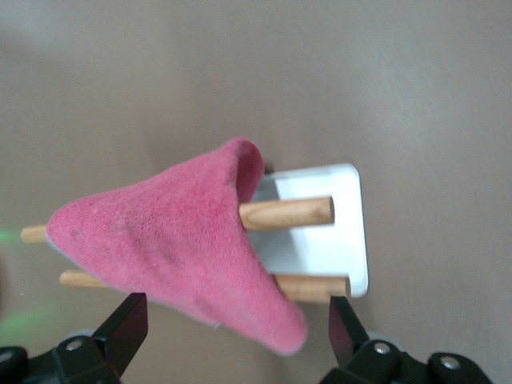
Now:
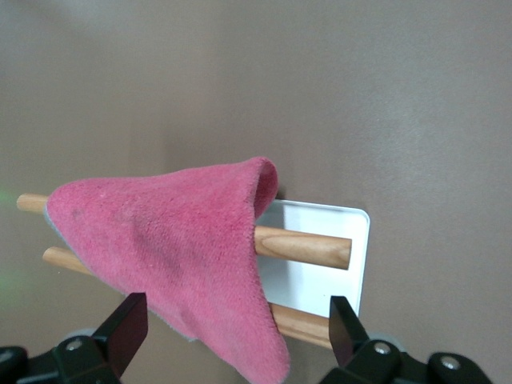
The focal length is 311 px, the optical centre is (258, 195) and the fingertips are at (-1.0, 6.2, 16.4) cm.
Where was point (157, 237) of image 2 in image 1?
[152, 237]
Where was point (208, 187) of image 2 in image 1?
[191, 179]
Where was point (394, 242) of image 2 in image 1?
[386, 188]
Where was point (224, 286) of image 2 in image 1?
[223, 267]
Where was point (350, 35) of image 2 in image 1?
out of view
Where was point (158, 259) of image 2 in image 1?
[159, 257]
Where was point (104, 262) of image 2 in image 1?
[113, 271]
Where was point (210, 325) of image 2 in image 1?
[223, 307]
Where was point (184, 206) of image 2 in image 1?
[170, 202]
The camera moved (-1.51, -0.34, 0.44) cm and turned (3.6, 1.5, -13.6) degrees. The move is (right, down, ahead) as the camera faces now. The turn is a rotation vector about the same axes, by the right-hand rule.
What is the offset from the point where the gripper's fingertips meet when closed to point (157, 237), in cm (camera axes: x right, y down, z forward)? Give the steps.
Match in image 1: (152, 237)
Lens distortion: small
With the camera's turn undone = (152, 237) rotated by (-3.6, -1.5, 13.6) degrees = (133, 230)
Shift in x = 133 - 157 = -24 px
Pixels from centre = 133 - 258 = -125 px
Depth = (focal length * move right - pixels from centre * move ahead) / shift = (311 * (-1.51) - (-125) * 0.44) / (-24) = (-469.61 - (-55)) / (-24) = -414.61 / (-24) = 17.3 cm
Right of the camera = (x - centre x) * depth / focal length = (157 - 258) * 17.3 / 311 = -5.6 cm
Down from the camera = (y - centre y) * depth / focal length = (237 - 195) * 17.3 / 311 = 2.3 cm
Offset = (right, down, depth) - fingertips = (-5.6, 2.3, 17.3) - (-1.0, 6.2, 16.4) = (-4.6, -3.9, 0.9) cm
Between the fingers? no
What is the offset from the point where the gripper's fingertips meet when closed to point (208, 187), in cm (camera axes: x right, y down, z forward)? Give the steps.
Match in image 1: (191, 179)
Lens distortion: small
With the camera's turn undone = (191, 179) rotated by (-3.6, -1.5, 13.6) degrees = (186, 182)
Shift in x = 186 - 208 = -22 px
Pixels from centre = 186 - 258 = -72 px
Depth = (focal length * move right - pixels from centre * move ahead) / shift = (311 * (-1.51) - (-72) * 0.44) / (-22) = (-469.61 - (-31.68)) / (-22) = -437.93 / (-22) = 19.9 cm
Right of the camera = (x - centre x) * depth / focal length = (208 - 258) * 19.9 / 311 = -3.2 cm
Down from the camera = (y - centre y) * depth / focal length = (187 - 195) * 19.9 / 311 = -0.5 cm
Offset = (right, down, depth) - fingertips = (-3.2, -0.5, 19.9) - (-1.0, 6.2, 16.4) = (-2.2, -6.7, 3.5) cm
Between the fingers? no
